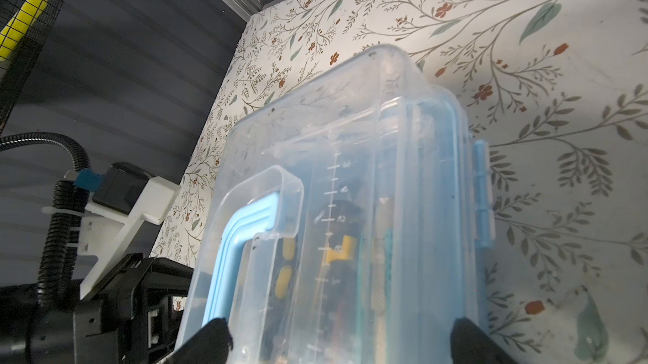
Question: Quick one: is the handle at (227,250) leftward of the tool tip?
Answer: Yep

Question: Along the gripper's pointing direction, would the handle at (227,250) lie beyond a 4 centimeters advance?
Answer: Yep

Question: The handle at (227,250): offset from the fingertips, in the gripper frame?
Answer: Left by 7.6 centimeters; down by 2.7 centimeters; forward by 7.8 centimeters

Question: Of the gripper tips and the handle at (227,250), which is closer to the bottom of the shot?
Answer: The gripper tips

